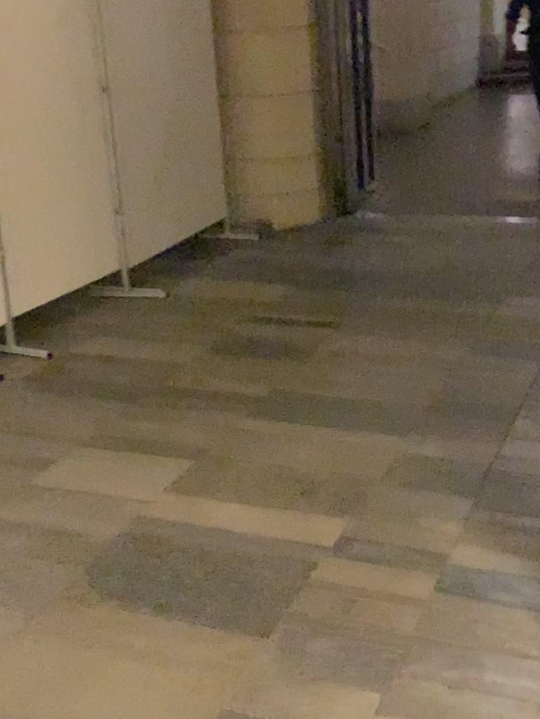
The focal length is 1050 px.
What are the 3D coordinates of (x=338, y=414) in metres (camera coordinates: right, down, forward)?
(0.24, 0.19, 3.68)

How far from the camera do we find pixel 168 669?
7.91ft

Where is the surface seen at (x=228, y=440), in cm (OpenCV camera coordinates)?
(-14, 26, 354)

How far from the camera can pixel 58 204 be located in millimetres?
4887

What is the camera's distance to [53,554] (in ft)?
9.52

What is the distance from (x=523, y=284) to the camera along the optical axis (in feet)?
16.0

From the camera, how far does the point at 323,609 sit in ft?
8.51

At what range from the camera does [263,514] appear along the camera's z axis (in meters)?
3.05

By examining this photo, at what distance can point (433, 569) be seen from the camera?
107 inches

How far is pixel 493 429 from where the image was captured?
3.47 metres

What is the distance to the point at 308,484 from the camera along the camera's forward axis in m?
3.21

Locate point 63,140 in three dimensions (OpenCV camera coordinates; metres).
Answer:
(-0.98, -1.03, 4.88)
